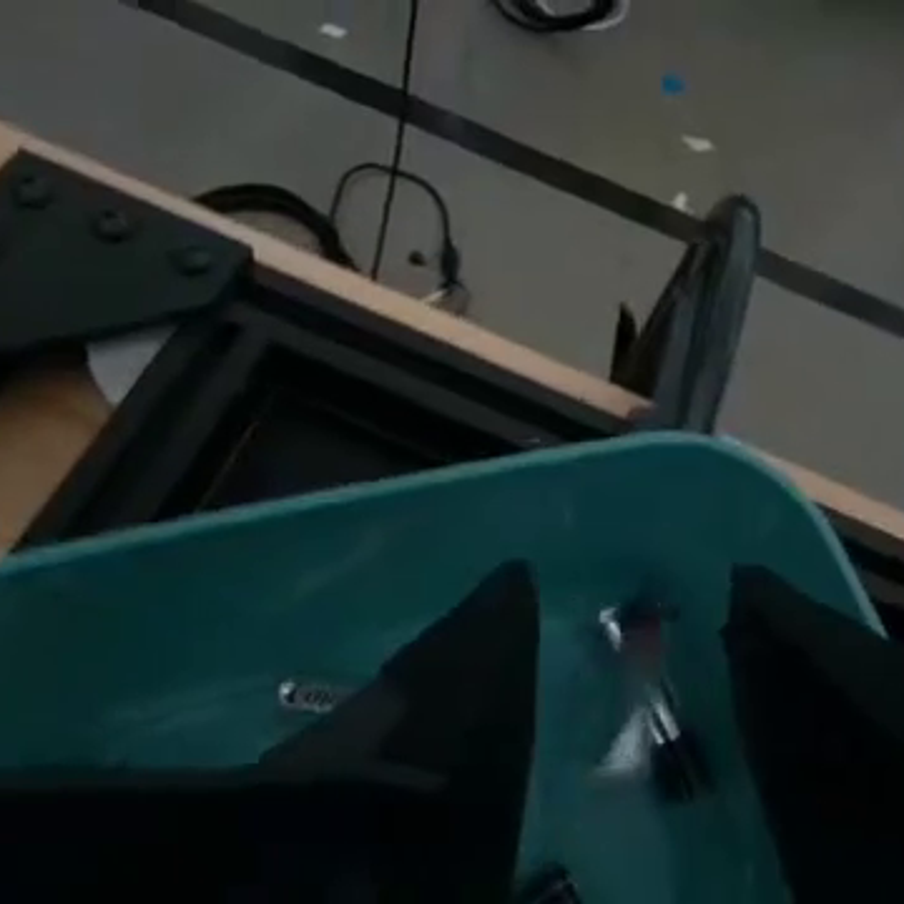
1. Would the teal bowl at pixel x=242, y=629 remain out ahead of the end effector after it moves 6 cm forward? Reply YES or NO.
NO.
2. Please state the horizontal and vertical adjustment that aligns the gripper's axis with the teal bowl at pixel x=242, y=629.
To line the gripper up with the teal bowl at pixel x=242, y=629 in its own frame, it should move 7 cm left and 3 cm down.
